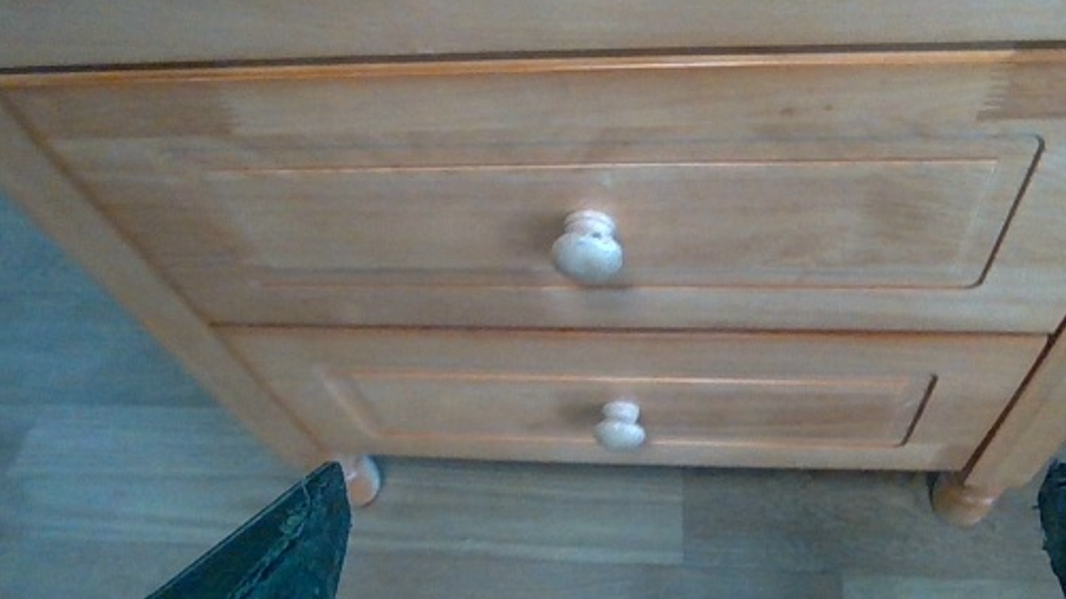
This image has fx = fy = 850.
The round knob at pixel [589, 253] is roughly 0.9 inches across.
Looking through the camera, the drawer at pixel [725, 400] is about 16.1 inches away.
